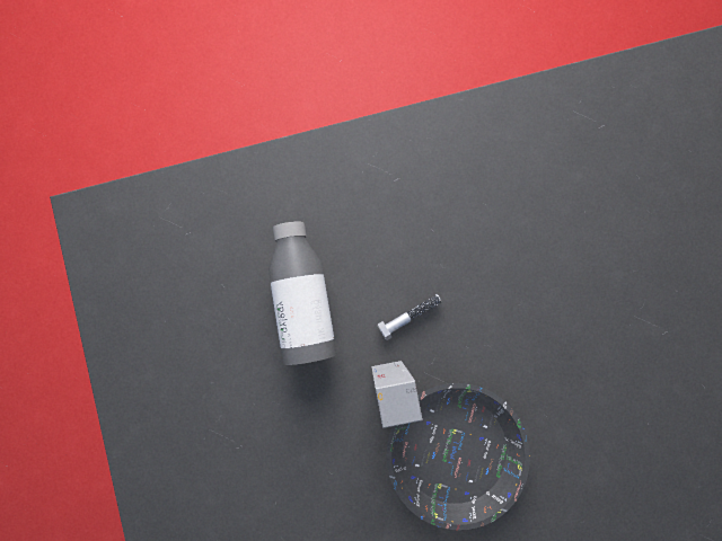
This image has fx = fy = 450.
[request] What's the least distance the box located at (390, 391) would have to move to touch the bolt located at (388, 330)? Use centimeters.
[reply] 2 cm
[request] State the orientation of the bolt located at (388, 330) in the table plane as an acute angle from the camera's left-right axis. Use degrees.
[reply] 31 deg
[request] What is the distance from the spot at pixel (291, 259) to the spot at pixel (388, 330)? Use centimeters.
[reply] 12 cm
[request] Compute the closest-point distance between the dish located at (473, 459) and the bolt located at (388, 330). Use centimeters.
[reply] 6 cm
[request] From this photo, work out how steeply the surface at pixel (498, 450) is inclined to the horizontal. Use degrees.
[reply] 0 deg
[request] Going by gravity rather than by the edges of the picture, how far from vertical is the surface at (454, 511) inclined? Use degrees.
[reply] 36 deg
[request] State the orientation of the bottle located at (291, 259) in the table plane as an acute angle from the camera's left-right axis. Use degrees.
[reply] 80 deg
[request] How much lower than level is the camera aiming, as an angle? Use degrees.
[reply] 86 deg
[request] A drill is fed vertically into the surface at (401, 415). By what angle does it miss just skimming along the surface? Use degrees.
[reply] 90 deg
